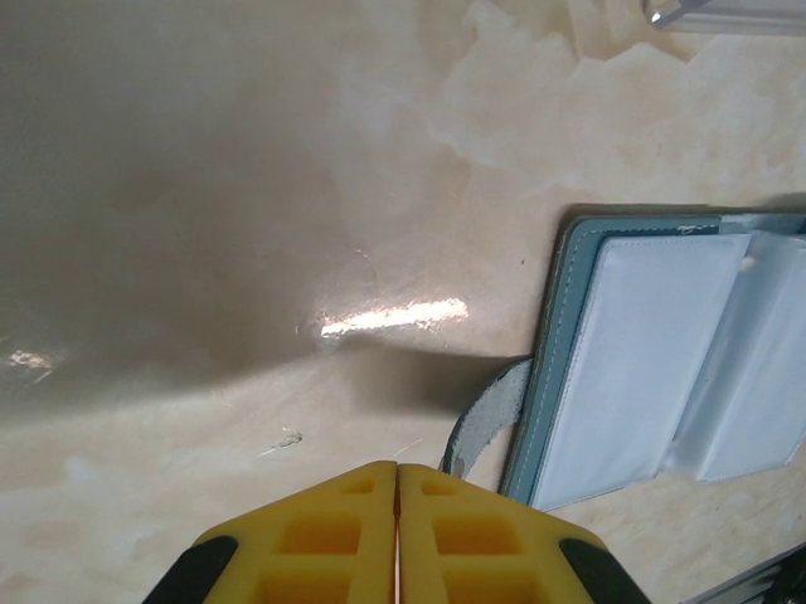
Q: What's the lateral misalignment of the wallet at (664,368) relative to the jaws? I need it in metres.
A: right 0.084 metres
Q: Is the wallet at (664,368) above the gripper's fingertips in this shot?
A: yes
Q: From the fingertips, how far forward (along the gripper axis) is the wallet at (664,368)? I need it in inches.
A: 2.5 inches
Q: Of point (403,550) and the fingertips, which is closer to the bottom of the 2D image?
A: point (403,550)
